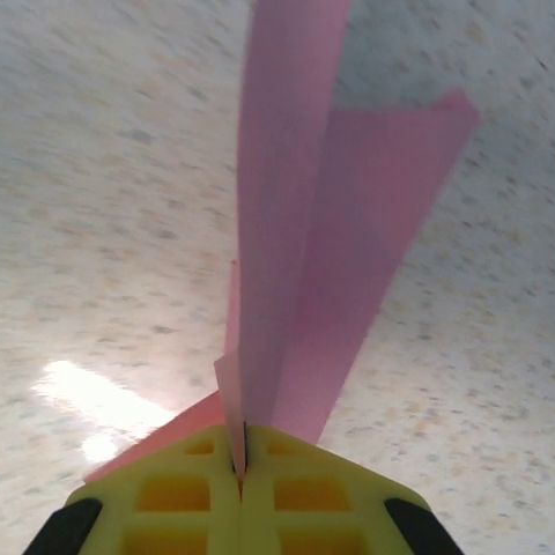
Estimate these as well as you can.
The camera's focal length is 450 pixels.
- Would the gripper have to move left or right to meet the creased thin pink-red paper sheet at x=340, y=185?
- right
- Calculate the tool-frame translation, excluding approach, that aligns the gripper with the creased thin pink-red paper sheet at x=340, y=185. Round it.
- right: 4 cm, up: 3 cm
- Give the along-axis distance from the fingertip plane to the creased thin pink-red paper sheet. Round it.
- 10 cm
